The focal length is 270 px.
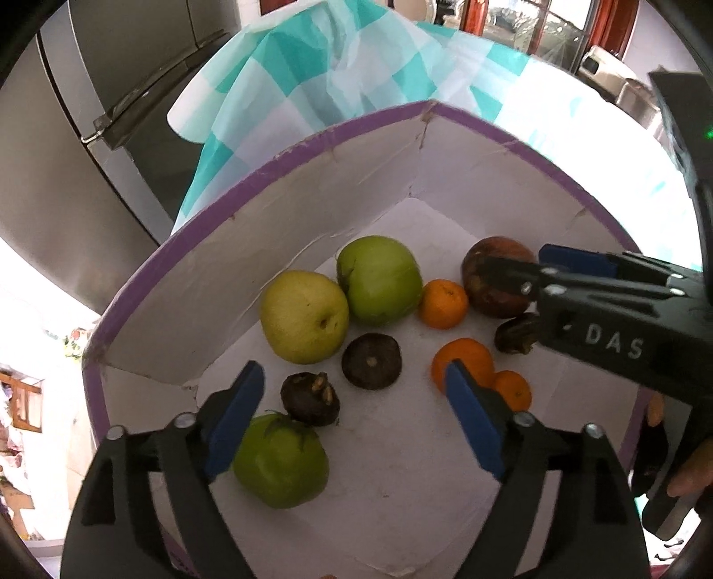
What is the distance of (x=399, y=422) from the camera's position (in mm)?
183

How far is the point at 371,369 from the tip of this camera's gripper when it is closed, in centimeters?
4.8

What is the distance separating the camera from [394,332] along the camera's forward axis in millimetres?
214

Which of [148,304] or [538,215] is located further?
[538,215]

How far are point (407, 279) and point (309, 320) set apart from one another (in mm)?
69

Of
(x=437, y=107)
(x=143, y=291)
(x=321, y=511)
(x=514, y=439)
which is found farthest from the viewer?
(x=437, y=107)

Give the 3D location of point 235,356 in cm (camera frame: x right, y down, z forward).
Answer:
(-9.5, 5.0, 20.0)

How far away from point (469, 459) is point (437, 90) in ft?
1.18

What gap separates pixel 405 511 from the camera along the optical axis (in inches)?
6.00

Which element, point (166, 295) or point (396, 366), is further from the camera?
point (396, 366)

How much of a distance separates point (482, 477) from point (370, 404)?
11.1 centimetres

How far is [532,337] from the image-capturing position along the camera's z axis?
18.1cm

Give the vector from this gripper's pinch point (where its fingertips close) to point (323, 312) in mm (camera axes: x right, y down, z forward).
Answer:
(-19, -23, 33)

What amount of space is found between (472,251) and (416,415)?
133mm

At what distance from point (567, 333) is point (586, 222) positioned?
164mm

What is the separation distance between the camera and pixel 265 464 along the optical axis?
12.2cm

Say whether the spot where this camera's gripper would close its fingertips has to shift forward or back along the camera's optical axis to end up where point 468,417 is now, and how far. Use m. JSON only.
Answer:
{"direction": "back", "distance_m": 0.048}

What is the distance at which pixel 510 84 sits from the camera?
0.849 feet

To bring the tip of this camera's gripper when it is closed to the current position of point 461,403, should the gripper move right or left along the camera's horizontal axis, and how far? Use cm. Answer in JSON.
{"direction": "right", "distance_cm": 3.9}

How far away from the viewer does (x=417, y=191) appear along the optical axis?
0.878 feet

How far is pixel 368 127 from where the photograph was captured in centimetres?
16.6

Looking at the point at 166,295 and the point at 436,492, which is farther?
the point at 436,492

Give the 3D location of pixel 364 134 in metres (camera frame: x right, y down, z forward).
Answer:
(0.007, -0.110, 0.168)

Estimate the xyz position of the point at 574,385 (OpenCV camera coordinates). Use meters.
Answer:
(0.187, 0.078, 0.169)

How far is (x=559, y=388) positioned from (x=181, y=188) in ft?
2.03

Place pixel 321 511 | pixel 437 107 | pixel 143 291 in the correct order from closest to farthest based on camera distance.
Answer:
pixel 143 291
pixel 321 511
pixel 437 107

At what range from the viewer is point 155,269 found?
110 millimetres
